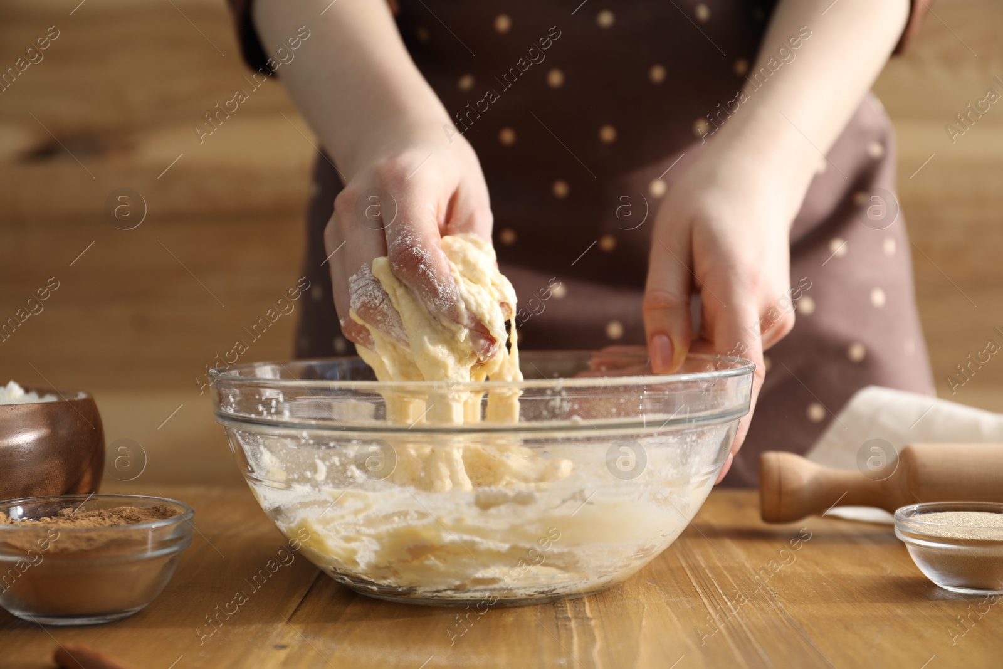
**Depth estimate for the large glass mixing bowl located at 484,471, please.
A: 61.4 cm
B: 34.4 cm**
A

**Depth estimate for the spot at 69,543, please.
A: 55.6 cm
B: 96.9 cm**
A

**Depth estimate for the spot at 944,455, please.
A: 33.1 cm
B: 7.1 cm
C: 71.5 cm
D: 15.3 cm**
C

**Depth estimate for the spot at 421,201, please.
A: 63.7 cm
B: 92.6 cm
C: 195.5 cm
D: 134.5 cm**
A

**Depth estimate for the spot at 721,172, please.
A: 125.6 cm
B: 73.9 cm
C: 213.5 cm
D: 362.7 cm**
B

**What is the direct line distance between the large glass mixing bowl located at 484,471 and the spot at 721,172?
A: 24.4 cm
B: 14.0 cm
C: 4.6 cm
D: 8.0 cm**
A

